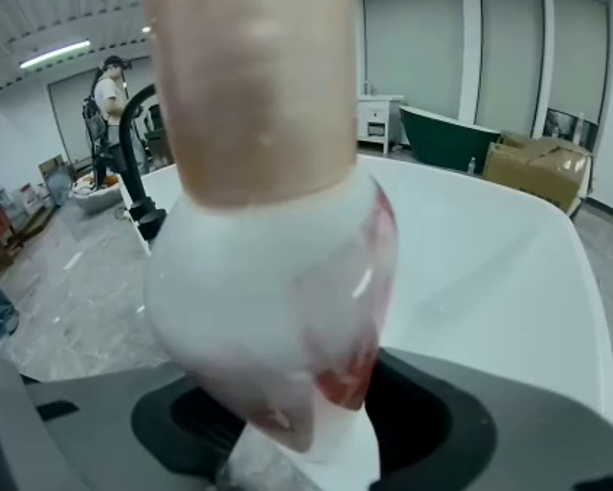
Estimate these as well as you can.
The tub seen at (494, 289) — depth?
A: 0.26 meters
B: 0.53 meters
B
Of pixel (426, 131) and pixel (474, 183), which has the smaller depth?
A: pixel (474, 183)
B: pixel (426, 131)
A
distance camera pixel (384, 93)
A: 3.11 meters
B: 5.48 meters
A
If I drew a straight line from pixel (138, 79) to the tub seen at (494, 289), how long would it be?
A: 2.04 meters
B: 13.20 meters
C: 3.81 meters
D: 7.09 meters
D
